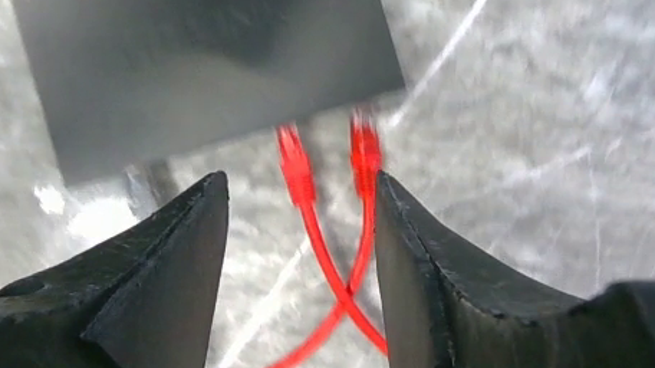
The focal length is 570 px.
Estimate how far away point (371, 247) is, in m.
0.27
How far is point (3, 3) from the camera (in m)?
0.28
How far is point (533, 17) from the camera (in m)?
0.27
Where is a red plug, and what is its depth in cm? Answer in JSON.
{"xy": [367, 158], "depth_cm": 26.3}
